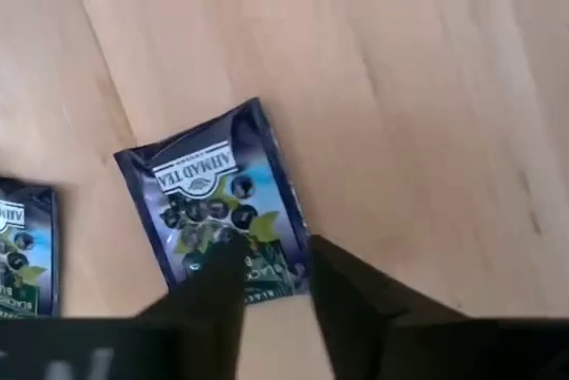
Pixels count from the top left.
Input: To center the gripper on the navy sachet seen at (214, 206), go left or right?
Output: left
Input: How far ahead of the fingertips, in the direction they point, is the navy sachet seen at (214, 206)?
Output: approximately 27 mm
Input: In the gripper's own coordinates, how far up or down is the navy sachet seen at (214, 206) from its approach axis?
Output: up by 5 mm
